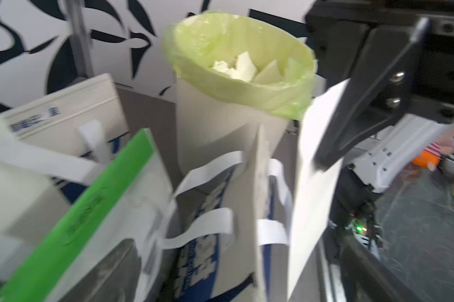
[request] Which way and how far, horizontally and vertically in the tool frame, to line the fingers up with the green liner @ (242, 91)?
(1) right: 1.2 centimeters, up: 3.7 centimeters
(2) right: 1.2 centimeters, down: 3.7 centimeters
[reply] 2
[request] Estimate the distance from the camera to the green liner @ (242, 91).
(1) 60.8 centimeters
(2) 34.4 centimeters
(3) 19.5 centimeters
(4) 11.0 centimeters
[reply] 2
